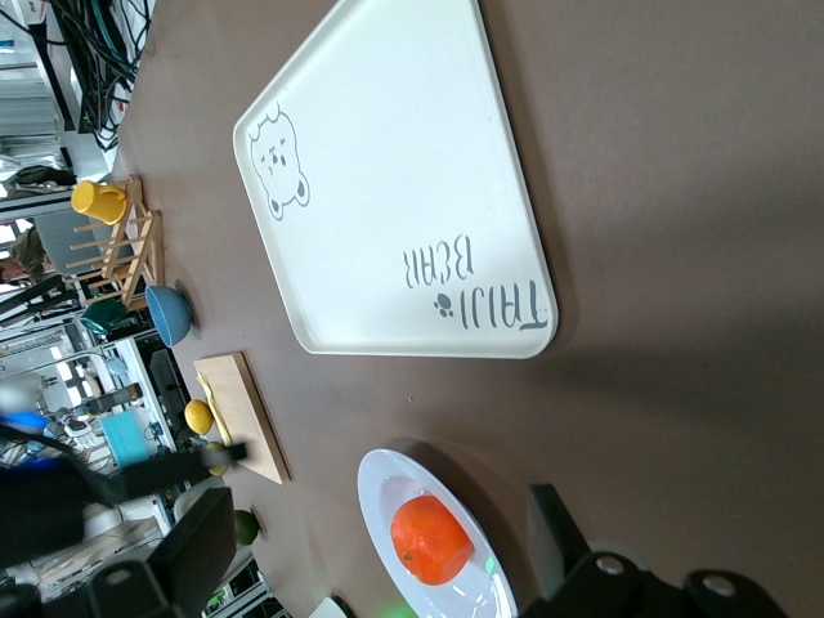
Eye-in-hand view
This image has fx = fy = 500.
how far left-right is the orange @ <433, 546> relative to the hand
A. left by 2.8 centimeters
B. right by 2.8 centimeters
B
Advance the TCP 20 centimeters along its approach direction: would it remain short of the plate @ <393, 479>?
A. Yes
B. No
A
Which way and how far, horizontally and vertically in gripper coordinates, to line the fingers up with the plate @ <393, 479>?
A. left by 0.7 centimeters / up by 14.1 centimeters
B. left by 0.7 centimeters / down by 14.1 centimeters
B
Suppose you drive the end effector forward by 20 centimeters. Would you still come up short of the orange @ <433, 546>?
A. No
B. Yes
B
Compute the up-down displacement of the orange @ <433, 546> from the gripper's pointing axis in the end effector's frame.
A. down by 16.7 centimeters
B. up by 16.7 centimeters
A
